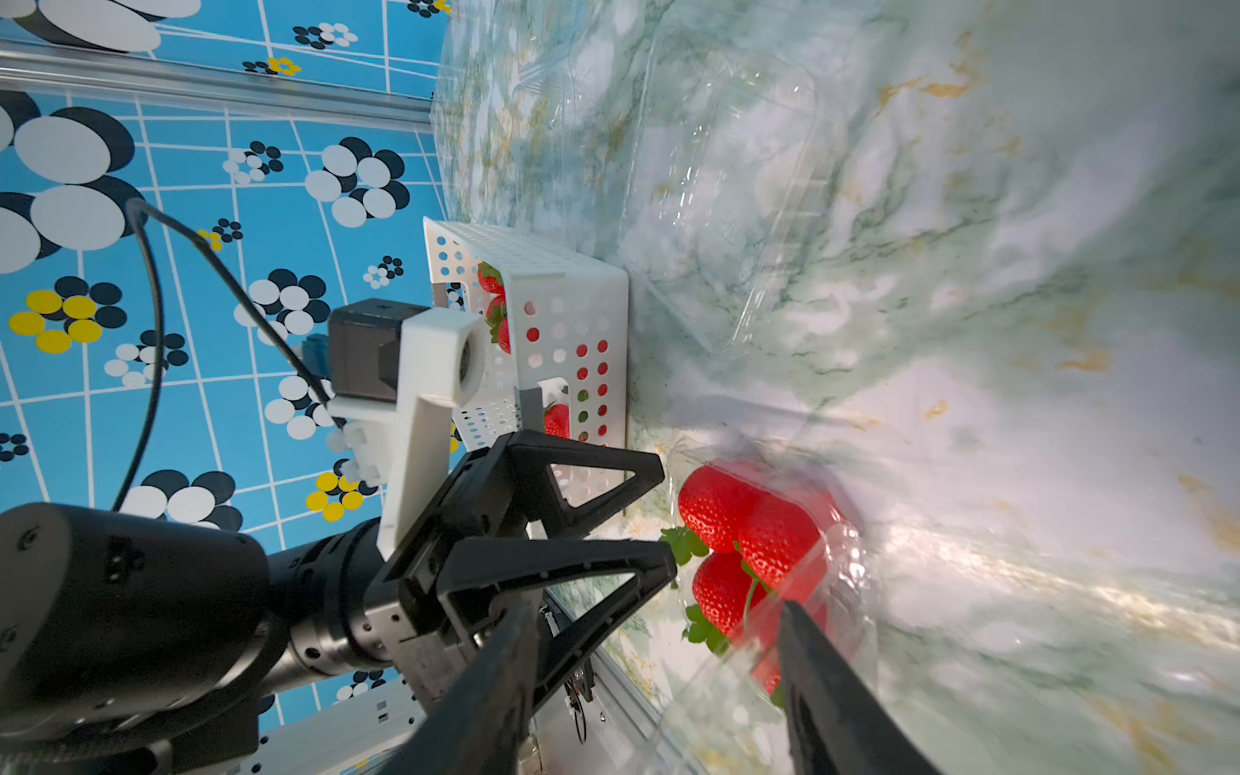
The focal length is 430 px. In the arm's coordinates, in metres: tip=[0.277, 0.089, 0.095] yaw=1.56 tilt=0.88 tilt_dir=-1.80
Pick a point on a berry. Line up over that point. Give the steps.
Berry: at (777, 539)
Going straight down, the gripper lands at: (868, 467)
Offset right in the picture: about -0.024 m
Offset up in the picture: about -0.034 m
Picture right, in the arm's axes = (cos(yaw), sin(yaw)) = (cos(1.56), sin(1.56)) = (0.011, 1.000)
Picture up, in the arm's axes = (-sin(yaw), cos(yaw)) = (-1.000, 0.011)
Move = offset right * picture right + offset up * picture up = -0.024 * (0.011, 1.000) + (-0.034) * (-1.000, 0.011) = (0.034, -0.024) m
Target = tip + move = (0.277, 0.089) + (0.034, -0.024) = (0.311, 0.065) m
Length of the move = sqrt(0.034^2 + (-0.024)^2) = 0.042 m
Lined up to begin with (within 0.02 m)? 0.042 >= 0.02, so no
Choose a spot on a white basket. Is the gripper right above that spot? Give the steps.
White basket: at (566, 294)
Going straight down, the gripper lands at: (868, 467)
Offset right in the picture: about -0.174 m
Offset up in the picture: about 0.047 m
Picture right, in the arm's axes = (cos(yaw), sin(yaw)) = (cos(1.56), sin(1.56)) = (0.011, 1.000)
Picture up, in the arm's axes = (-sin(yaw), cos(yaw)) = (-1.000, 0.011)
Move = offset right * picture right + offset up * picture up = -0.174 * (0.011, 1.000) + 0.047 * (-1.000, 0.011) = (-0.049, -0.173) m
Target = tip + move = (0.277, 0.089) + (-0.049, -0.173) = (0.228, -0.084) m
Length of the move = sqrt((-0.049)^2 + (-0.173)^2) = 0.180 m
Lined up (within 0.02 m)? 0.180 >= 0.02, so no
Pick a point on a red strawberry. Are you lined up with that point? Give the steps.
Red strawberry: at (717, 498)
Going straight down, the gripper lands at: (868, 467)
Offset right in the picture: about -0.061 m
Offset up in the picture: about -0.036 m
Picture right, in the arm's axes = (cos(yaw), sin(yaw)) = (cos(1.56), sin(1.56)) = (0.011, 1.000)
Picture up, in the arm's axes = (-sin(yaw), cos(yaw)) = (-1.000, 0.011)
Move = offset right * picture right + offset up * picture up = -0.061 * (0.011, 1.000) + (-0.036) * (-1.000, 0.011) = (0.035, -0.061) m
Target = tip + move = (0.277, 0.089) + (0.035, -0.061) = (0.312, 0.028) m
Length of the move = sqrt(0.035^2 + (-0.061)^2) = 0.070 m
Lined up (within 0.02 m)? 0.070 >= 0.02, so no
